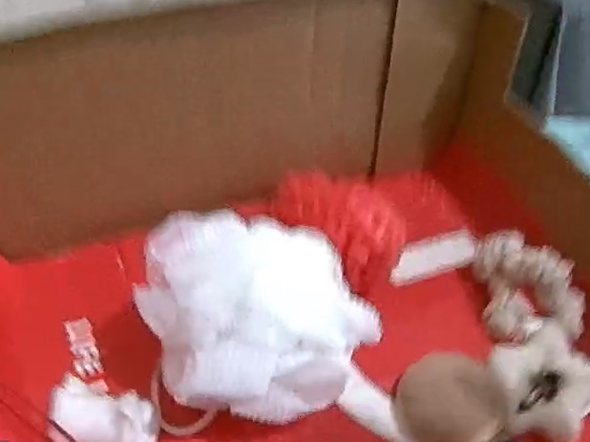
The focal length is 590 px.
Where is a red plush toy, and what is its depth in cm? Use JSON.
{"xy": [356, 217], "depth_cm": 27.7}
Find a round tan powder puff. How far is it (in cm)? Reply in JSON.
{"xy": [446, 402], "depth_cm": 25.7}
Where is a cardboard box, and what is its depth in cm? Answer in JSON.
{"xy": [59, 139], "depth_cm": 28.0}
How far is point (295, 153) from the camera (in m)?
0.34
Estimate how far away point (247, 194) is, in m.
0.35
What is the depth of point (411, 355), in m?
0.29
